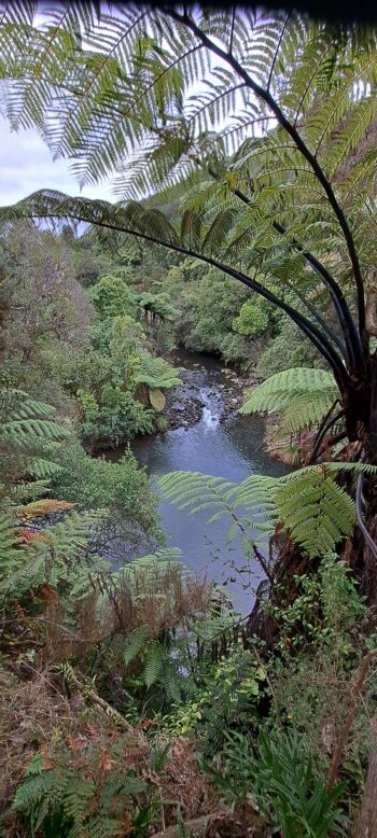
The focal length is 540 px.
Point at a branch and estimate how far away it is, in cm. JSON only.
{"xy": [297, 144], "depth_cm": 350.5}
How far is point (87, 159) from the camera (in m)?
3.364
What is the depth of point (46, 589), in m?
4.713
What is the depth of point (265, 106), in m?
3.478
